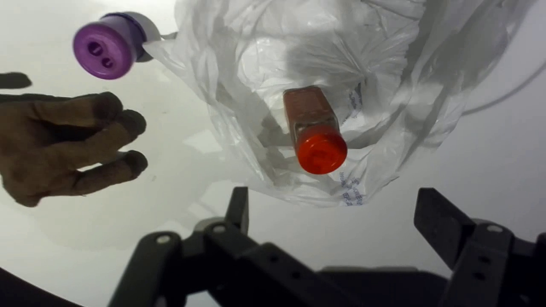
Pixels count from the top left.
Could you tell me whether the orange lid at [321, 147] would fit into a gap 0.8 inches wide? no
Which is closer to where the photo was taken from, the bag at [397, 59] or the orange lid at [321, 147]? the orange lid
